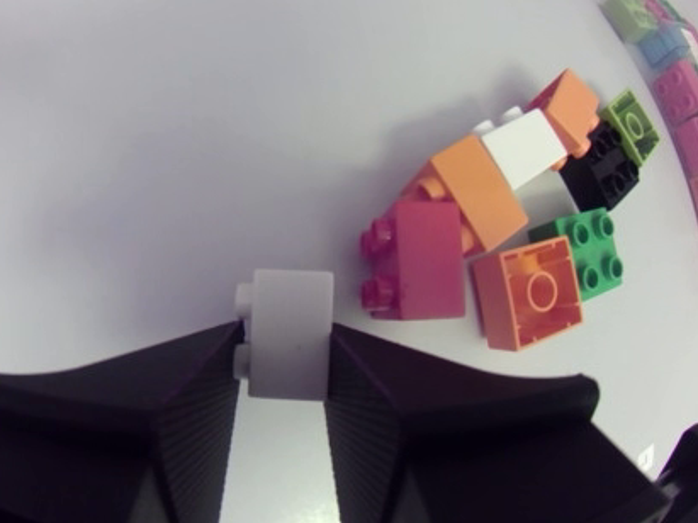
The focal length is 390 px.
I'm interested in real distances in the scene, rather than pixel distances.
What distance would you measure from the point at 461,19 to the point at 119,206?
174mm

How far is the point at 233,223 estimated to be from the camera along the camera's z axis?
12.5cm

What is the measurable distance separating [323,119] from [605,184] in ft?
0.40

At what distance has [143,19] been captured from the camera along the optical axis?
13.0 cm

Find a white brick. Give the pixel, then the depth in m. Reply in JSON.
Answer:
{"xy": [287, 333], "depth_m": 0.088}

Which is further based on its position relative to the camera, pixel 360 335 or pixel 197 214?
pixel 197 214

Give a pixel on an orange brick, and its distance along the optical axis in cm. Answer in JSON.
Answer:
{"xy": [479, 189], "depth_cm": 10.7}

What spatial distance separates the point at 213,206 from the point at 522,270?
0.11 metres

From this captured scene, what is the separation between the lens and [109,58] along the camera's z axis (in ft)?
0.41

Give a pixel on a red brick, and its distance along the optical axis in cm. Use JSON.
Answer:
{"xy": [411, 257], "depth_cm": 10.0}

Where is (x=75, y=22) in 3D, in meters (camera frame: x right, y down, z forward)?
(-0.128, -0.115, 0.125)

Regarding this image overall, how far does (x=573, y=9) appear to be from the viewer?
0.580ft

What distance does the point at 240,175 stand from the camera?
0.13 metres

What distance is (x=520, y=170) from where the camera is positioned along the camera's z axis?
0.11 m

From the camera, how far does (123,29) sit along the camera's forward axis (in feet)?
0.42

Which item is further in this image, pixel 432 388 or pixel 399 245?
pixel 399 245

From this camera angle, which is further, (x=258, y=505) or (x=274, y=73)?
(x=274, y=73)

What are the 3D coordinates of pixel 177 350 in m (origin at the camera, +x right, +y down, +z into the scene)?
(-0.032, 0.018, 0.068)

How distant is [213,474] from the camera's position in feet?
0.23

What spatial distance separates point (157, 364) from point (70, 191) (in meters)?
0.10
